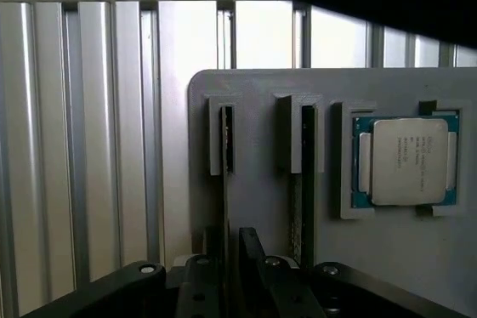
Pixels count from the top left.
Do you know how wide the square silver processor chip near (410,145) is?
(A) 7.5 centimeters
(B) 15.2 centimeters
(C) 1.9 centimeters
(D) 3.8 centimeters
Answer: D
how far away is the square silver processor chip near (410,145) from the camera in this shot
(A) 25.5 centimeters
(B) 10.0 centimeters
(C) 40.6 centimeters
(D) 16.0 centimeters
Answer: D
